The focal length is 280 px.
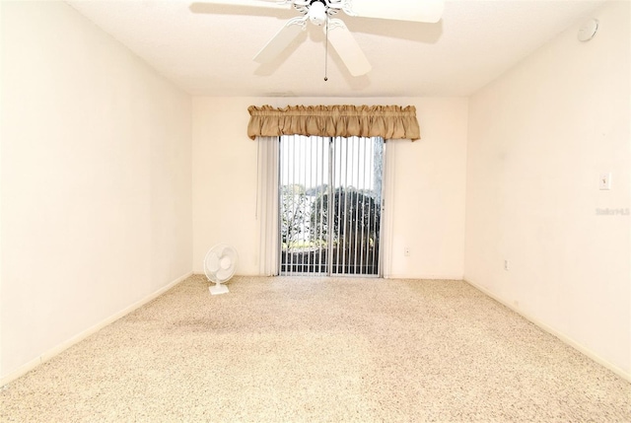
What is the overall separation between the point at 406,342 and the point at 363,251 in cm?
170

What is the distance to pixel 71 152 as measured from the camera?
1.87 meters

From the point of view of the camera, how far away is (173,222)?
124 inches

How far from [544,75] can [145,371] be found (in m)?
3.55

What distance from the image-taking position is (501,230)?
2814 mm

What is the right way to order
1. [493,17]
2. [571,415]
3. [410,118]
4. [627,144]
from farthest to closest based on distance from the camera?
[410,118] > [493,17] > [627,144] > [571,415]

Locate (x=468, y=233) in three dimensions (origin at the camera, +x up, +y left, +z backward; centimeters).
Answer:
(-27, -189, -345)

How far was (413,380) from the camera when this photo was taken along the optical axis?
5.23 ft

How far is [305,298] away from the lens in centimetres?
287

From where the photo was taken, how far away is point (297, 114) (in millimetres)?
3436

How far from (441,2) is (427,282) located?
291 cm

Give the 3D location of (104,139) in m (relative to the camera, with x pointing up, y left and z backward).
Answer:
(0.55, 1.63, -2.15)

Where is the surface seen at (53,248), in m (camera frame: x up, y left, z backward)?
(-0.24, 1.64, -1.76)

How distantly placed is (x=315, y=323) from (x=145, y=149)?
2.24 m

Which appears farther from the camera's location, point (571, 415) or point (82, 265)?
point (82, 265)

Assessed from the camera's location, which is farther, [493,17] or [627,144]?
[493,17]

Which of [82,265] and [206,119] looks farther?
[206,119]

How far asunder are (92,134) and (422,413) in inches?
107

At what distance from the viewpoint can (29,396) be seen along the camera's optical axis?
1.43 meters

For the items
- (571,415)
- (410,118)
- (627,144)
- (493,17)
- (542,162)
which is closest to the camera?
(571,415)

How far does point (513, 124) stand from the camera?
264 cm

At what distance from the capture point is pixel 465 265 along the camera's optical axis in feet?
11.5

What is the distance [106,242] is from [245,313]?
1.25m
